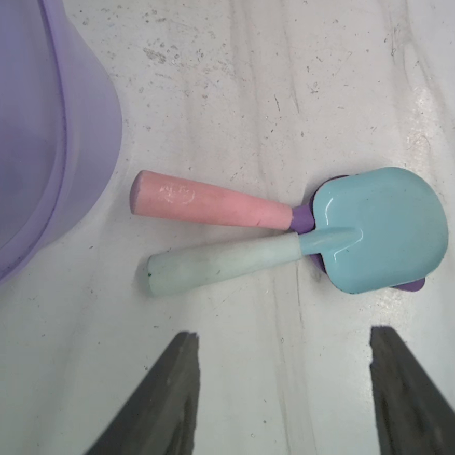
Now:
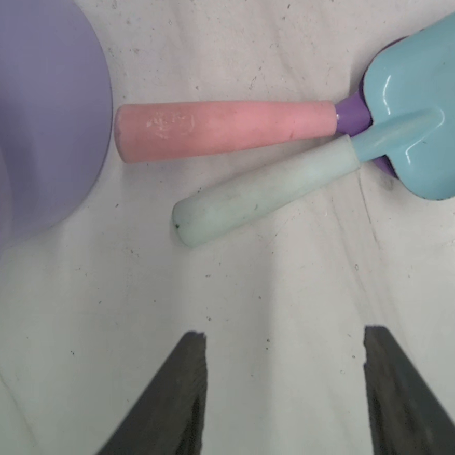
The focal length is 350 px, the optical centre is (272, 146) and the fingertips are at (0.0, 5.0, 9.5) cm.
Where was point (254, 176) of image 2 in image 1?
[222, 248]
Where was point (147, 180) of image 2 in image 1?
[126, 231]
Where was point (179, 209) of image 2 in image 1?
[154, 261]
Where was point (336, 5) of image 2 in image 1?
[304, 140]
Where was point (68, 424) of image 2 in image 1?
out of view
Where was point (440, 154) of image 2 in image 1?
[356, 261]
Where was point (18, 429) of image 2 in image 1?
out of view
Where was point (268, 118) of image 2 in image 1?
[245, 206]
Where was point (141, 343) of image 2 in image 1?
[72, 384]
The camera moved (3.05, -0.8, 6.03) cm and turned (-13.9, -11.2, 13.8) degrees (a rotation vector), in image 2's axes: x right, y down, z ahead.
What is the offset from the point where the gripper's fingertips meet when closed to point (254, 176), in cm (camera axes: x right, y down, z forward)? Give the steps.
Same point in image 1: (222, 248)
Lens distortion: small
Corrected for the turn = (222, 248) rotated by (13.9, 11.2, -13.8) degrees = (306, 161)
Parallax in x = 306 − 254 = 52 px
Pixels from centre = 306 − 272 = 34 px
Depth = (focal length × move right − pixels from centre × move ahead) / parallax = (350 × 3.05 − 34 × 6.03) / 52 = (1067.5 − 205.02) / 52 = 862.48 / 52 = 16.6 cm
Right of the camera = (x − centre x) × depth / focal length = (254 − 272) × 16.6 / 350 = -0.9 cm
Down from the camera = (y − centre y) × depth / focal length = (176 − 146) × 16.6 / 350 = 1.4 cm
Offset = (right, down, depth) − fingertips = (-0.9, 1.4, 16.6) − (0.0, 5.0, 9.5) = (-0.9, -3.6, 7.1) cm
Would closing now pinch that exact spot? no
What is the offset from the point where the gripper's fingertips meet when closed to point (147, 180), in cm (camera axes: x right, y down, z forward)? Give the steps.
Same point in image 1: (126, 231)
Lens distortion: small
Corrected for the turn = (126, 231) rotated by (13.9, 11.2, -13.8) degrees = (217, 164)
Parallax in x = 217 − 147 = 70 px
Pixels from centre = 217 − 272 = -55 px
Depth = (focal length × move right − pixels from centre × move ahead) / parallax = (350 × 3.05 − (-55) × 6.03) / 70 = (1067.5 − (-331.65)) / 70 = 1399.15 / 70 = 20.0 cm
Right of the camera = (x − centre x) × depth / focal length = (147 − 272) × 20.0 / 350 = -7.1 cm
Down from the camera = (y − centre y) × depth / focal length = (180 − 146) × 20.0 / 350 = 1.9 cm
Offset = (right, down, depth) − fingertips = (-7.1, 1.9, 20.0) − (0.0, 5.0, 9.5) = (-7.1, -3.1, 10.5) cm
Would closing now pinch that exact spot? no
